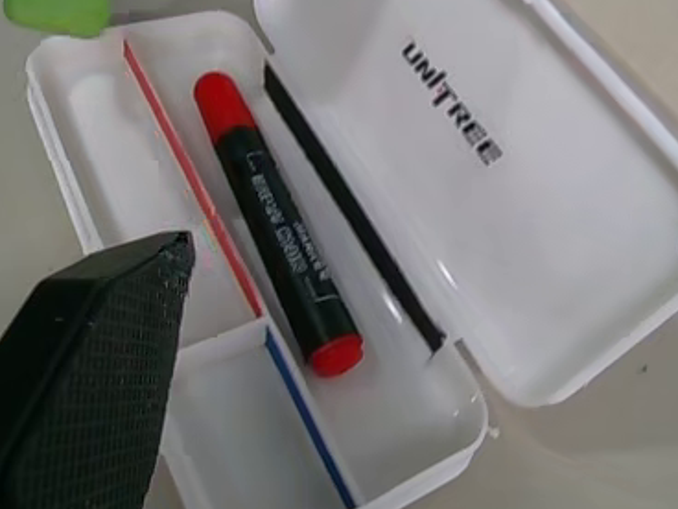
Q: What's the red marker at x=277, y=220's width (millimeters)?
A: 18mm
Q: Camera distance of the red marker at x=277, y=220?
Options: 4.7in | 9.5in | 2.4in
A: 9.5in
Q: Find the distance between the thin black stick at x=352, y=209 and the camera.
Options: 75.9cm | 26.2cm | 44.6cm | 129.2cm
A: 26.2cm
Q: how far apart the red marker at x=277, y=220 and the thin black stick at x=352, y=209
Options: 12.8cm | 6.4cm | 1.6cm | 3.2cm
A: 3.2cm
